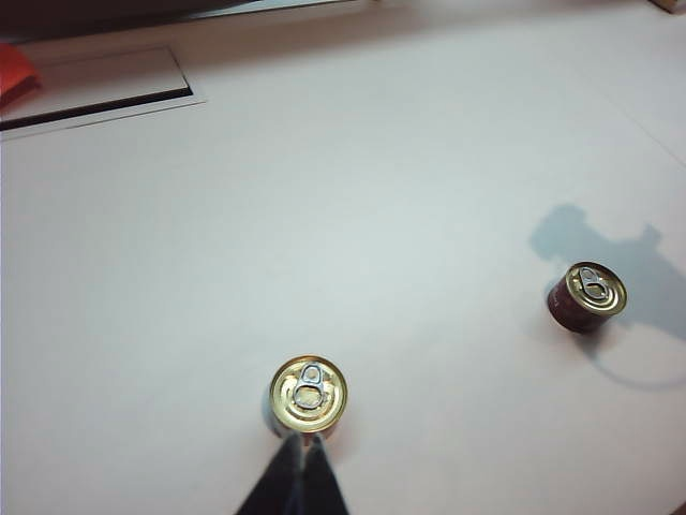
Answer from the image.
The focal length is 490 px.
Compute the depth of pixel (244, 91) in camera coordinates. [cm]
About 57.0 cm.

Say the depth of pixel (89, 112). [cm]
About 51.3 cm.

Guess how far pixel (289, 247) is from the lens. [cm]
About 45.2 cm.

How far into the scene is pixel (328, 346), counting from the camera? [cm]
About 40.1 cm.

